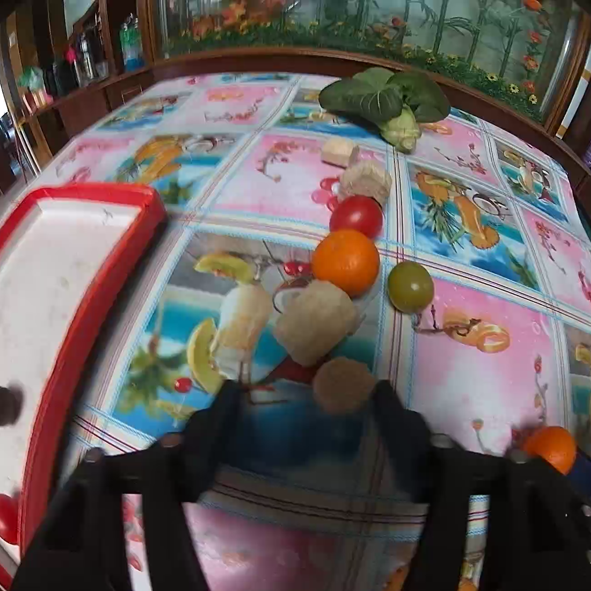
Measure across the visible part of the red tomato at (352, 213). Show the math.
Actual size ≈ 2.9 cm
Opposite edges: (333, 210), (383, 220)
Size in pixels = √((383 − 333)² + (220 − 210)²) = 51 px
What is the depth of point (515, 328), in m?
0.147
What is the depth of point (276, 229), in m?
0.171
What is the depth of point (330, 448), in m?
0.112
